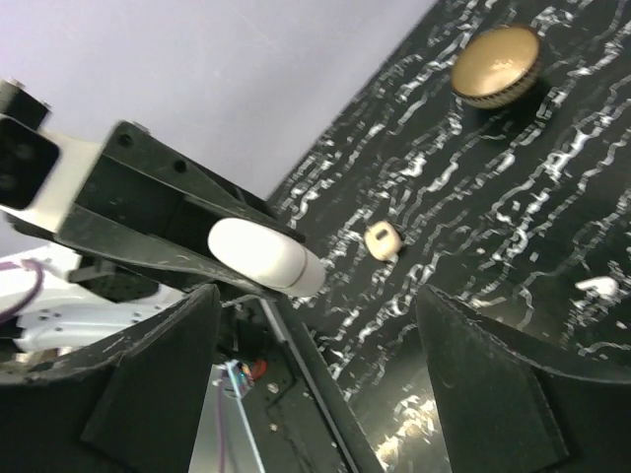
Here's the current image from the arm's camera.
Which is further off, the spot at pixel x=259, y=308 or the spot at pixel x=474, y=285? Probably the spot at pixel x=259, y=308.
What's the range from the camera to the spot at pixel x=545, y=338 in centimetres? Approximately 39.1 centimeters.
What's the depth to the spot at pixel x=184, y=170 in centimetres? Depth: 21.1 centimeters.
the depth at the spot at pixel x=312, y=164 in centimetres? Around 73.9 centimeters.
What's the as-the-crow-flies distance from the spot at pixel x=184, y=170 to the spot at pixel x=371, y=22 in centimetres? Close to 63.7 centimeters.
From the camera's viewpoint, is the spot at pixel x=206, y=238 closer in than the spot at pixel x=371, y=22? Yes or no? Yes
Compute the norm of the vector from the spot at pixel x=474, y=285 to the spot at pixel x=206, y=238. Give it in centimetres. Best guess: 33.7 centimeters.
